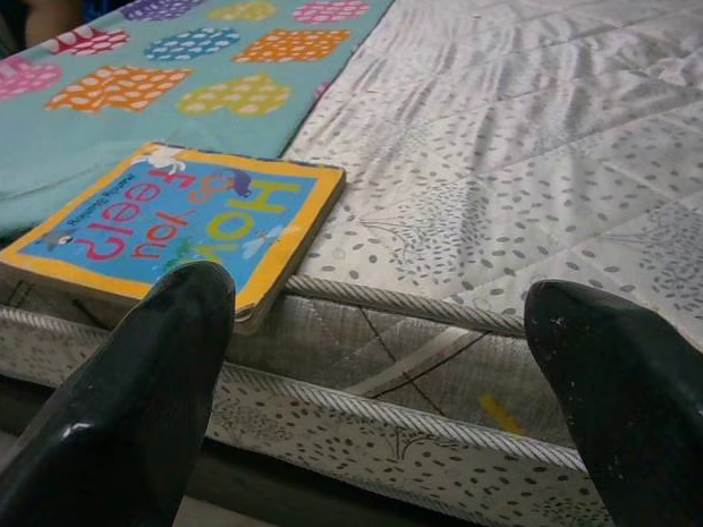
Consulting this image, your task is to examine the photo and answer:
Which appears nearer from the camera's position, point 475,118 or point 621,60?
point 475,118

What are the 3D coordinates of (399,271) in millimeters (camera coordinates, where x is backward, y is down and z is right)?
(-296, 5, 31)

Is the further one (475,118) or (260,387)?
(475,118)

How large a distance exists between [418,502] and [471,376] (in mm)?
180

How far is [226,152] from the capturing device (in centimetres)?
41.6

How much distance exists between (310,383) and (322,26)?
0.596 meters

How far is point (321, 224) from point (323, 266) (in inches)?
1.77

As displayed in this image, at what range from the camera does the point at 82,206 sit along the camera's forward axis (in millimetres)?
349

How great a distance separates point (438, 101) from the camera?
18.81 inches

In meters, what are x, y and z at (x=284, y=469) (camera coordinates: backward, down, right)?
(-0.436, 0.196, -0.064)

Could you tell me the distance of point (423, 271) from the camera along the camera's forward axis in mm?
294

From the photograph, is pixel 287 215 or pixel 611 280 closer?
pixel 611 280

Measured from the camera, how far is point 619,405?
0.067 meters

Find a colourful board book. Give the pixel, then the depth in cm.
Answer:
(174, 224), 32.6 cm

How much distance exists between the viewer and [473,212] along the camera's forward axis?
334mm

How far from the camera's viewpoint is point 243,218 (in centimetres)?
32.9

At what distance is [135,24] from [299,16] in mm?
288

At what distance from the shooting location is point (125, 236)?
1.048 ft
